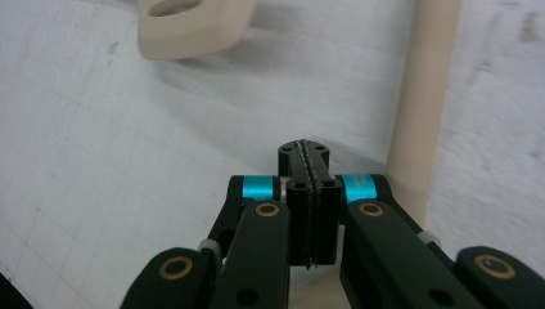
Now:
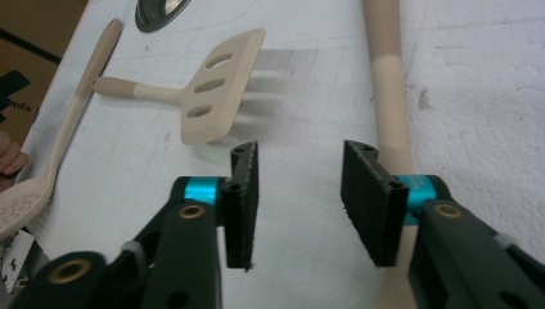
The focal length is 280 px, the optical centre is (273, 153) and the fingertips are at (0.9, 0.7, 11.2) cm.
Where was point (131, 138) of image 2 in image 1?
[54, 44]
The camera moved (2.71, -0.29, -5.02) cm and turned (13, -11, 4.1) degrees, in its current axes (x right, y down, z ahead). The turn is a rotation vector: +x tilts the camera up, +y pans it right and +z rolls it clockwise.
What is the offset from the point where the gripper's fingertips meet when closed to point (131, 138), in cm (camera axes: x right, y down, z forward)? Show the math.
Same point in image 1: (54, 44)
Lens distortion: small
Corrected for the turn = (54, 44) rotated by (-13, 11, -4.1) degrees = (134, 132)
Disparity in y = 132 − 138 = -6 px, too small to triangulate
Depth by eye ≈ 28.0 cm
Right of the camera = (x − centre x) × depth ÷ focal length = (131 − 273) × 28.0 ÷ 280 = -14.2 cm
Down from the camera = (y − centre y) × depth ÷ focal length = (138 − 153) × 28.0 ÷ 280 = -1.5 cm
From the fingertips = (right, down, depth) − fingertips = (-14.2, -1.5, 28.0) − (0.9, 0.7, 11.2) = (-15.1, -2.2, 16.8) cm
Between the fingers? no
